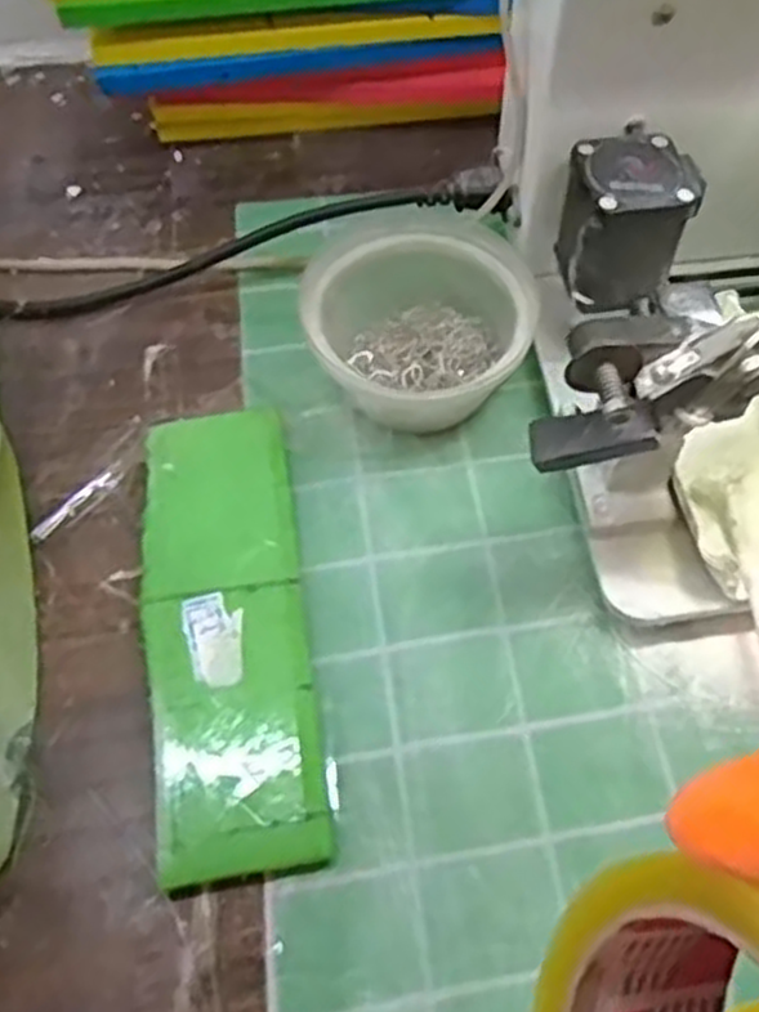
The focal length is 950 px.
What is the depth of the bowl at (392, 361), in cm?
42.9
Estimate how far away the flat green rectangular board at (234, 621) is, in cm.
35.8
